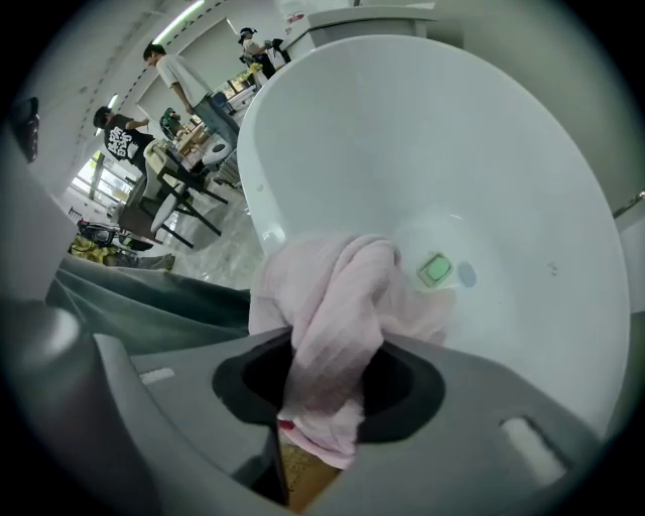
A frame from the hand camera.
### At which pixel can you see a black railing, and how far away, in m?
No black railing in this image.

